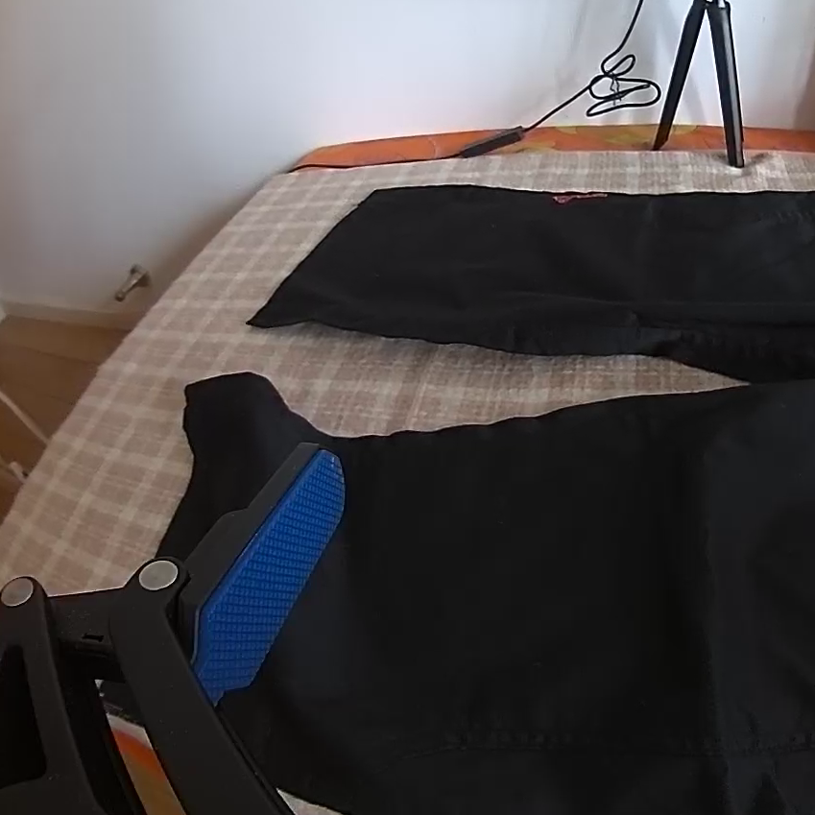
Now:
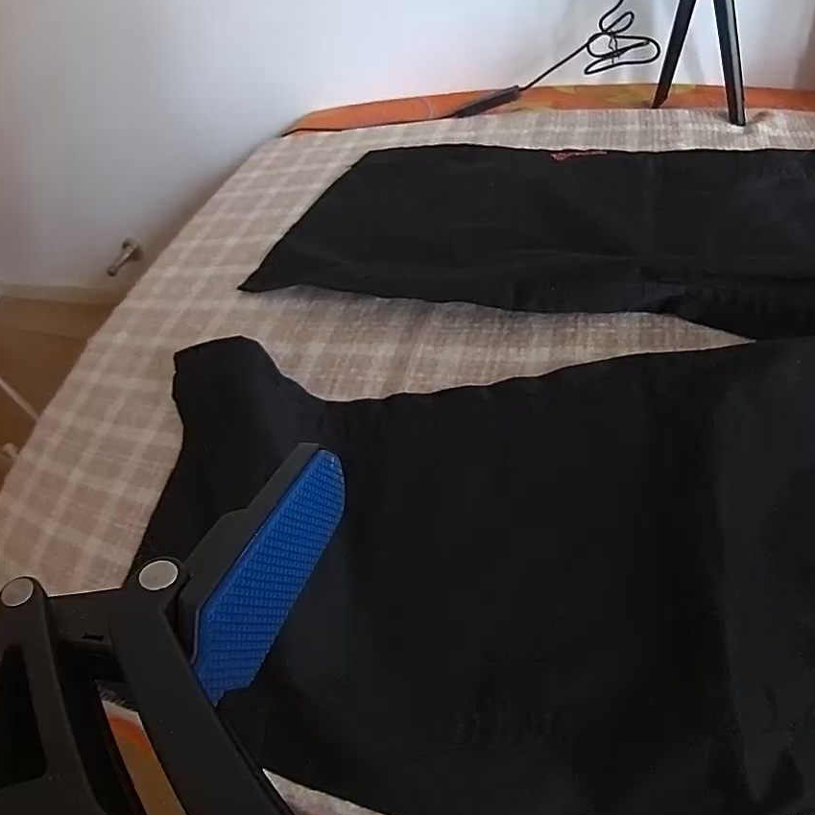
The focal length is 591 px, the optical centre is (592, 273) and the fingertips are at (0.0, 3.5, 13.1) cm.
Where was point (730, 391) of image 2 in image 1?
[719, 433]
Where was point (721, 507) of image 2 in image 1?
[708, 542]
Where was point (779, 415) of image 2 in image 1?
[767, 455]
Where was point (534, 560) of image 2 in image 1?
[530, 588]
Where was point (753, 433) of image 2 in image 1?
[741, 473]
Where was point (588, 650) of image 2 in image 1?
[580, 672]
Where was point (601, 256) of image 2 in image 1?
[598, 300]
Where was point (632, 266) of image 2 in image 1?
[627, 311]
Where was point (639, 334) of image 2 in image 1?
[635, 377]
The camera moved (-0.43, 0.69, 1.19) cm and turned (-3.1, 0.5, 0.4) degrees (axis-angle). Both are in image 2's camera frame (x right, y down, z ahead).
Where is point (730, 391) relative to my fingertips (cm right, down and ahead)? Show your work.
Same point in image 1: (719, 433)
Lens distortion: too large to triangulate
Estimated depth ≈ 25.7 cm
Right of the camera ≈ 6.2 cm
Down from the camera ≈ 5.3 cm
From the fingertips = (right, down, depth) - fingertips = (6.2, 5.3, 25.7) - (0.0, 3.5, 13.1) = (6.2, 1.8, 12.6) cm
Between the fingers? no
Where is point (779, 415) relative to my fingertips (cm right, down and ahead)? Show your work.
Same point in image 1: (767, 455)
Lens distortion: large, but it mostly cancels out here
Corrected for the turn = (767, 455) rotated by (3.1, -0.5, -0.4) degrees = (760, 419)
Parallax in x = 760 - 779 = -19 px
Pixels from centre = 760 - 592 = 168 px
Depth = (focal length * move right - pixels from centre * move ahead) / parallax = (591 * (-0.43) - 168 * 1.19) / (-19) = (-254.13 - 199.92) / (-19) = -454.05 / (-19) = 23.9 cm
Right of the camera ≈ 8.0 cm
Down from the camera ≈ 6.1 cm
From the fingertips = (right, down, depth) - fingertips = (8.0, 6.1, 23.9) - (0.0, 3.5, 13.1) = (8.0, 2.6, 10.8) cm
Between the fingers? no
